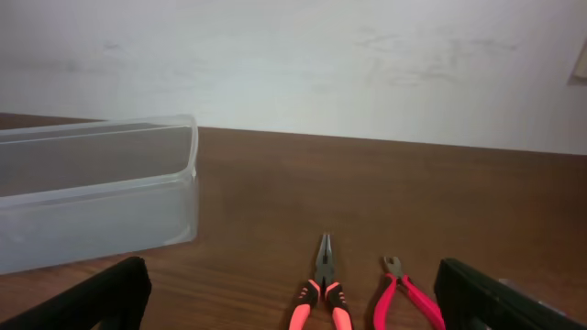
Which way in the onboard image, up or down, gets the tool pointing at the pliers located at (x=321, y=287)?
A: down
B: up
A
Q: lateral offset of the container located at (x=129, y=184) from the end effector's fingertips.
A: 15.6cm to the right
B: 15.6cm to the left
B
8cm forward along the gripper axis — would that still leave it short of the pliers located at (x=321, y=287)?
A: Yes
B: No
A
Does the TCP fall short of the container after 40cm along its heading?
A: No
B: Yes
A
Where does the pliers located at (x=321, y=287) sit laterally compared with the fingertips?
A: 2.8cm to the left
B: 2.8cm to the right
B
